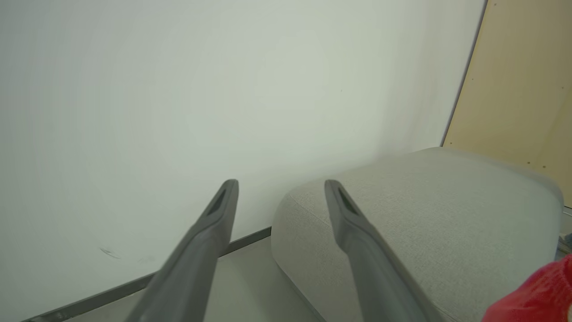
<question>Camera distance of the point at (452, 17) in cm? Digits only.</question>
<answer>122.2</answer>
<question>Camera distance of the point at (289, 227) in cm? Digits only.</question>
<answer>60.4</answer>
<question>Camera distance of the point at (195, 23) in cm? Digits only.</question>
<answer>54.8</answer>
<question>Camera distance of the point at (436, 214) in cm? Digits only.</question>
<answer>50.0</answer>
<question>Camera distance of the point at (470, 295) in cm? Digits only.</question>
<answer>32.7</answer>
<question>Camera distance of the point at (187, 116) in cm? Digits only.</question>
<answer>61.5</answer>
